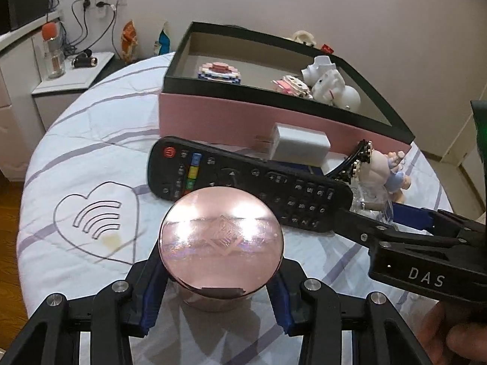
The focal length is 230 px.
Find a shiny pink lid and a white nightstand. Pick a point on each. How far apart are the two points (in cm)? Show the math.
Shiny pink lid: pixel (221, 235), depth ≈ 8.5 cm
White nightstand: pixel (69, 85), depth ≈ 75.1 cm
Difference across the image ≈ 72.6 cm
Depth difference = 75.1 - 8.5 = 66.6 cm
Total distance = √(difference across the image² + depth difference²) = √(72.6² + 66.6²) = 98.5 cm
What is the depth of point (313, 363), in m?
0.042
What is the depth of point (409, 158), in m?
0.262
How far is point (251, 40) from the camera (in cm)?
33.0
